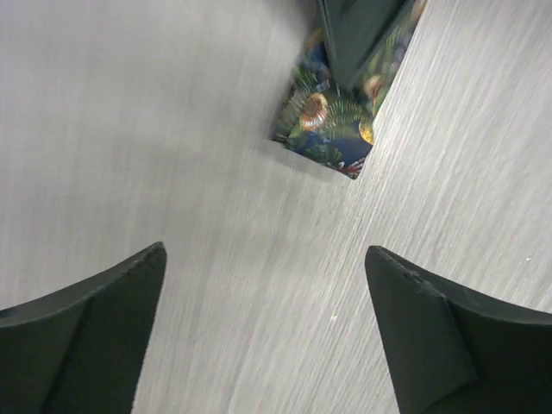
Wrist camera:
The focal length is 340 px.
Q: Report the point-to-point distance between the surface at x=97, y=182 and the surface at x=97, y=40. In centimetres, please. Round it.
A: 9
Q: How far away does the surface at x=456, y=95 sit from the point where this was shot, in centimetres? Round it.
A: 21
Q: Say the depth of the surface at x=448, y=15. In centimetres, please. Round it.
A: 20
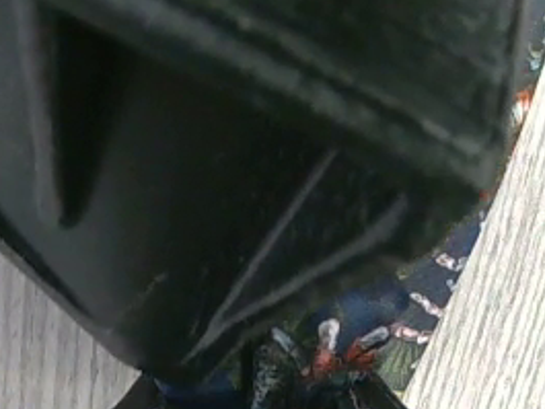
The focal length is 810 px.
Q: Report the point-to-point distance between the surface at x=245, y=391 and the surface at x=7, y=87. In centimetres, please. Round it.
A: 6
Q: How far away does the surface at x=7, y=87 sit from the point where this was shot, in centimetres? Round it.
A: 7
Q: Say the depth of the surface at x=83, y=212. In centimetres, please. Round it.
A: 8
